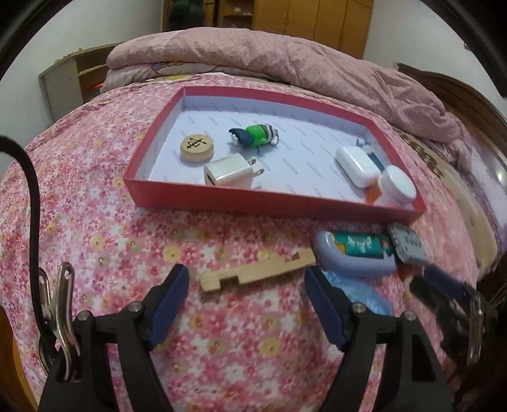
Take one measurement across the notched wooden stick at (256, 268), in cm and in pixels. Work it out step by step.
Actual size ≈ 1.2 cm
Opposite edges: (255, 261), (259, 280)
Size in the image = sqrt((259 - 255)^2 + (280 - 261)^2) = 19 px
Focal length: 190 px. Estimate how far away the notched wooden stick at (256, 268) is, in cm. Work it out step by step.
Distance from the camera = focal length * actual size / size in the image = 190 * 1.2 / 19 = 12.0 cm
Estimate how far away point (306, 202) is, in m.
0.12
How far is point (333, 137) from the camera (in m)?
0.22
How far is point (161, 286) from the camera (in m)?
0.09
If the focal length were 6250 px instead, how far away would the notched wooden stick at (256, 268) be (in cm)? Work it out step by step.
Distance from the camera = focal length * actual size / size in the image = 6250 * 1.2 / 19 = 394.7 cm
